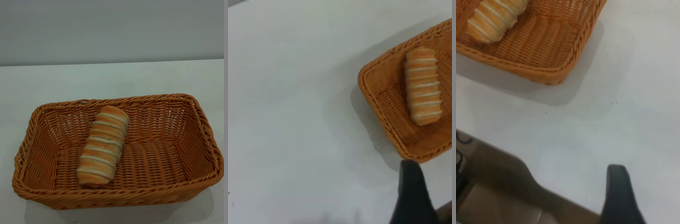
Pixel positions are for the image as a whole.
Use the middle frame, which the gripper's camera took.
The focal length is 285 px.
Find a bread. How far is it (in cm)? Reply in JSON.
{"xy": [422, 86], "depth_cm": 53.0}
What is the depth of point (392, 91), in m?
0.574
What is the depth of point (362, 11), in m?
0.648
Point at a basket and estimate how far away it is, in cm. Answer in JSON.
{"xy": [384, 97], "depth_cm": 56.8}
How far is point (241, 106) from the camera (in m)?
0.539
